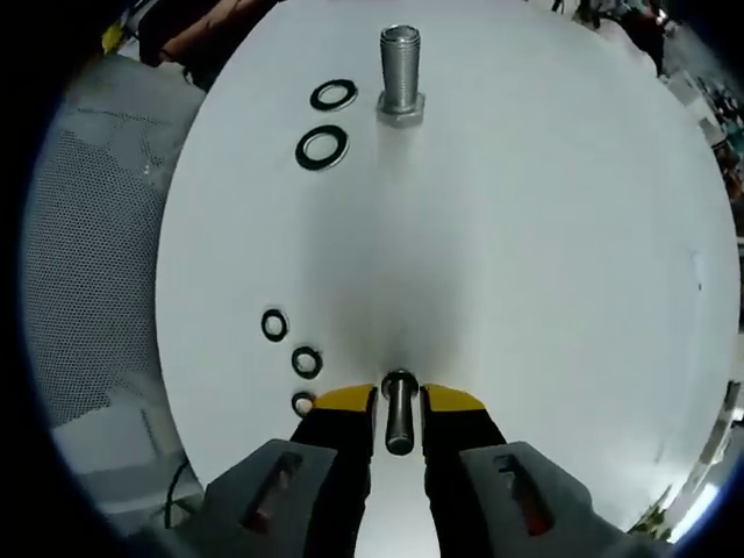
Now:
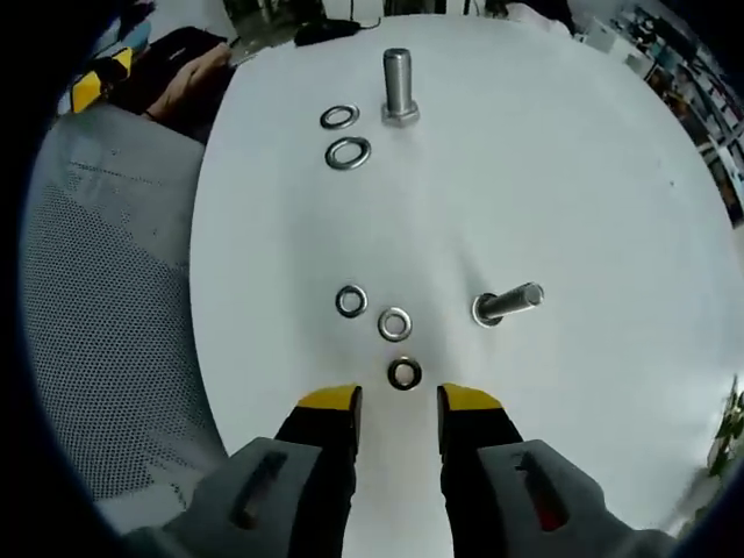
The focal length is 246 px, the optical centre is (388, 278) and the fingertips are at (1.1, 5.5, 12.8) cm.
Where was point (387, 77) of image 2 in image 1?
[385, 63]
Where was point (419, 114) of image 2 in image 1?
[420, 115]
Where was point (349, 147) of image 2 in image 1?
[326, 140]
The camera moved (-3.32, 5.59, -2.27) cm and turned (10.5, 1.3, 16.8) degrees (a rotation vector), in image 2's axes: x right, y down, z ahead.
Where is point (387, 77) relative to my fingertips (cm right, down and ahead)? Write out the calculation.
In image 1: (385, 63)
Lens distortion: too large to triangulate
Depth by eye ≈ 13.4 cm
Right of the camera ≈ -0.1 cm
Down from the camera ≈ -14.5 cm
From the fingertips = (right, down, depth) − fingertips = (-0.1, -14.5, 13.4) − (1.1, 5.5, 12.8) = (-1.2, -20.0, 0.6) cm
Would the fingertips close on that exact spot? no
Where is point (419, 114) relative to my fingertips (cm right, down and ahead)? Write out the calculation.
In image 1: (420, 115)
Lens distortion: too large to triangulate
Depth by eye ≈ 17.0 cm
Right of the camera ≈ 2.5 cm
Down from the camera ≈ -13.5 cm
From the fingertips = (right, down, depth) − fingertips = (2.5, -13.5, 17.0) − (1.1, 5.5, 12.8) = (1.4, -19.0, 4.2) cm
Would the fingertips close on that exact spot? no
